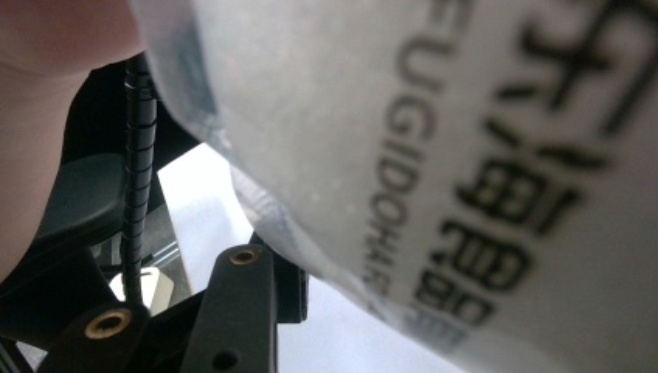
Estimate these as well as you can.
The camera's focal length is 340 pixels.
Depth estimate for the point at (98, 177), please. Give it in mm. around 244 mm
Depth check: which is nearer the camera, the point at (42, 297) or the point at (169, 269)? the point at (42, 297)
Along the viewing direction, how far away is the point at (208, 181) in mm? around 340 mm
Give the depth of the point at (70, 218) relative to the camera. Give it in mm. around 216 mm
